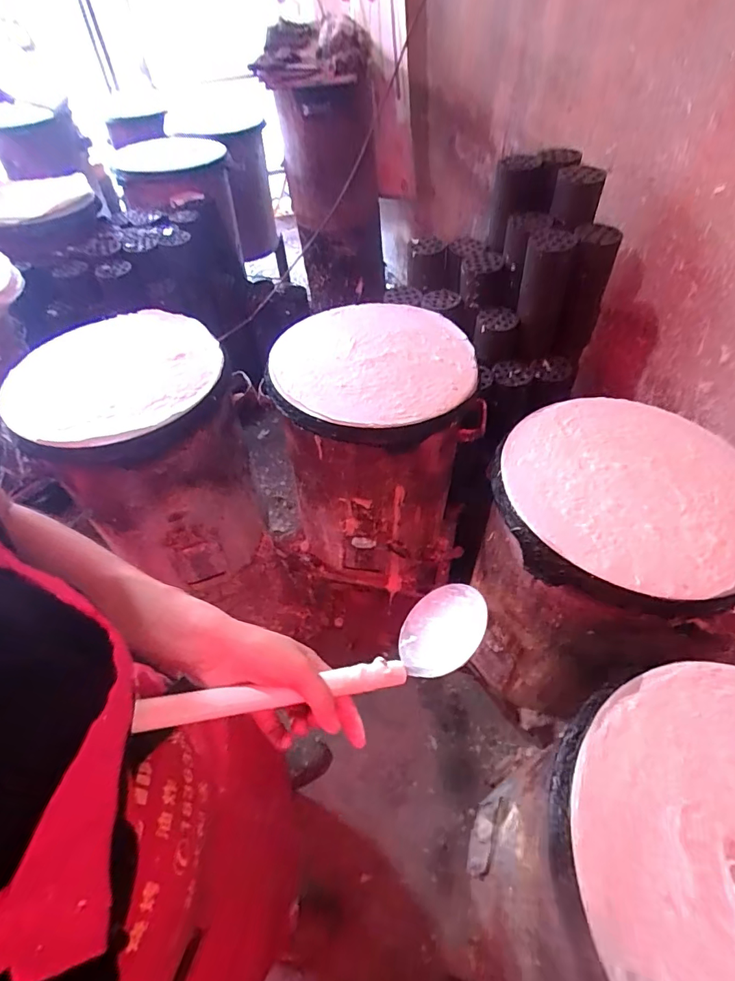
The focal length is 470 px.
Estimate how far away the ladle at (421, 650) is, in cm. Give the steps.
Opposite edges: (133, 733), (486, 602)
Physical span ≈ 31.5 cm
Span in the image = sqrt((486 - 133)^2 + (733 - 602)^2) = 377 px
Distance from the camera = focal length * physical span / span in the image = 470 * 31.5 / 377 = 39.3 cm
